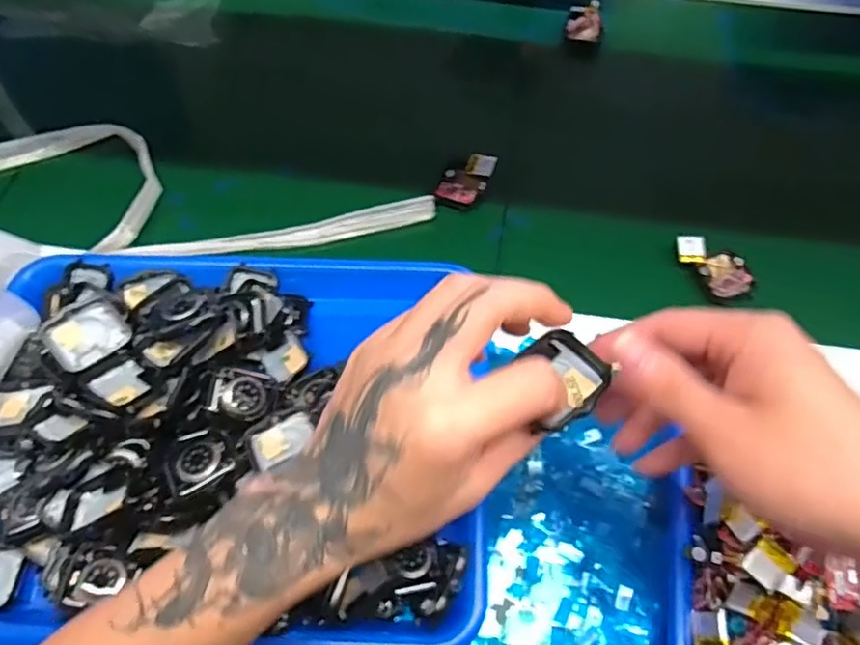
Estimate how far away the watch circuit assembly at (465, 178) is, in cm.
51.7
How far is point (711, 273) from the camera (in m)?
0.473
